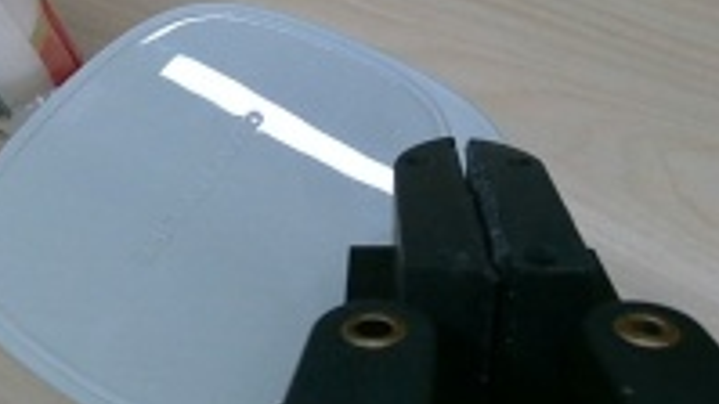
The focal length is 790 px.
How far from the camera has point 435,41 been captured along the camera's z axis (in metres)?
0.289

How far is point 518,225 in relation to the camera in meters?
0.087

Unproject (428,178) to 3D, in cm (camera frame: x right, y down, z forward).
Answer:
(0.9, -0.3, 10.3)

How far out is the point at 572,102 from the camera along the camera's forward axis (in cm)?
26.7

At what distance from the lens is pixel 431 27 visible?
29.3cm

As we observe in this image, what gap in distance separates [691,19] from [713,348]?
24.1 cm

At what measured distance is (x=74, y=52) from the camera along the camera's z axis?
25.1 cm

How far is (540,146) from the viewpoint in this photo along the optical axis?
25.9cm

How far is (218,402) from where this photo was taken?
15.9 centimetres

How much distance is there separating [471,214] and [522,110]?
0.604 feet

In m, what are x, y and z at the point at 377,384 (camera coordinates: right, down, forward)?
(0.002, 0.015, 0.066)

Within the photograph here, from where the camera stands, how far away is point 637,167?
0.820 feet

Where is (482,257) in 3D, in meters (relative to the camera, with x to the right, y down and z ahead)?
(0.013, 0.006, 0.083)

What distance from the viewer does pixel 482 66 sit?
0.280 meters

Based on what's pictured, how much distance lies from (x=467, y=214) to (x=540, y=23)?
8.42 inches
